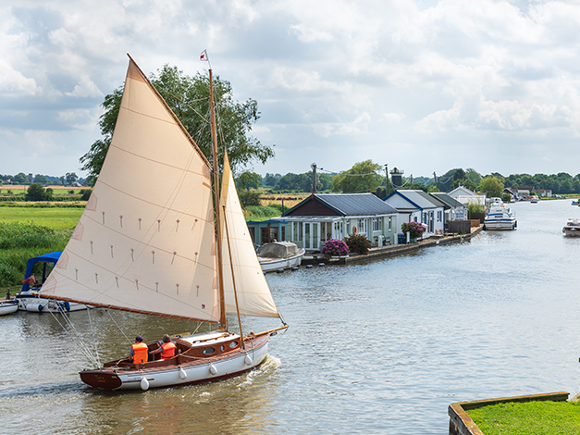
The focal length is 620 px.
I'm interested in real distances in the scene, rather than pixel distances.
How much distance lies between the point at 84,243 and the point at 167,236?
8.64ft

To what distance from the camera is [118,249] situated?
2012 cm

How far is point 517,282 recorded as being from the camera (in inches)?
1700

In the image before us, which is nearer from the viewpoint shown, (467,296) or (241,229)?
(241,229)

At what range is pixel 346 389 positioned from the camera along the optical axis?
1980 cm

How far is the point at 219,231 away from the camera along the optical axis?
2091 centimetres

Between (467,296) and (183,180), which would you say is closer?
(183,180)

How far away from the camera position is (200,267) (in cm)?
2111

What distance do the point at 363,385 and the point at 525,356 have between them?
723cm

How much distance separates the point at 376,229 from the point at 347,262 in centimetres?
1316

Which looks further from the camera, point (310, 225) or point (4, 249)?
point (310, 225)

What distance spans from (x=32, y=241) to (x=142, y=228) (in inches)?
1069

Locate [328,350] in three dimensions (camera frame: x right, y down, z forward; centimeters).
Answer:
(155, 529, 2465)

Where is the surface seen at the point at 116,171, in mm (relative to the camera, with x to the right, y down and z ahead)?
(-5642, -1485, 20041)

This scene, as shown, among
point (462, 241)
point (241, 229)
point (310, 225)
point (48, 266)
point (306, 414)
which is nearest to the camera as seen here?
point (306, 414)

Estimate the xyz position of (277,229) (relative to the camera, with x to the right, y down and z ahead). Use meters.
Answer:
(-1.13, 1.18, 58.18)

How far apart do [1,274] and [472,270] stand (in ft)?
113

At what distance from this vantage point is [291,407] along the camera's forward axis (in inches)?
717

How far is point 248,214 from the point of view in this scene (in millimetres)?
78106

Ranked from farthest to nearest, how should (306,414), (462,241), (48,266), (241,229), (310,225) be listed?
(462,241) → (310,225) → (48,266) → (241,229) → (306,414)

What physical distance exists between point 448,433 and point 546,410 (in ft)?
8.50

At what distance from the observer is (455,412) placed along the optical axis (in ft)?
47.4

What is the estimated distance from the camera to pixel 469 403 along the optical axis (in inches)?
589
